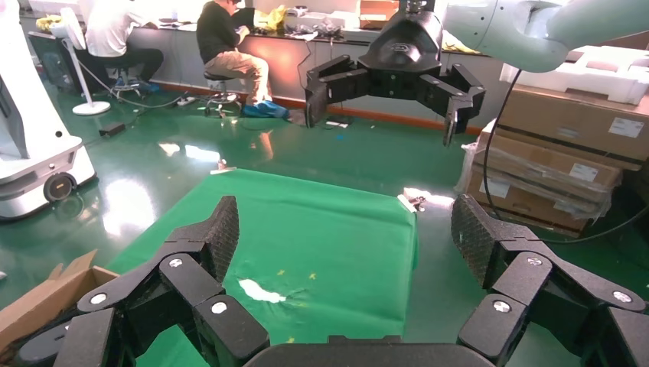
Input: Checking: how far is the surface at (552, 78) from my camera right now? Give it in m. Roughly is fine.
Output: 1.73 m.
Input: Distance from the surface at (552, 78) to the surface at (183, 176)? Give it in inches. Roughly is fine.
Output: 95 in.
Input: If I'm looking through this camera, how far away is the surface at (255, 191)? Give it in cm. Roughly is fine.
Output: 89 cm.
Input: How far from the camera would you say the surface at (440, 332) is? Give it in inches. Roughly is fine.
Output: 58 in.
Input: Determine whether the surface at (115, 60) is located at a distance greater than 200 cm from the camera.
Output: Yes.
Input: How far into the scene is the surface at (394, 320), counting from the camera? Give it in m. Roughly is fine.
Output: 0.58 m.
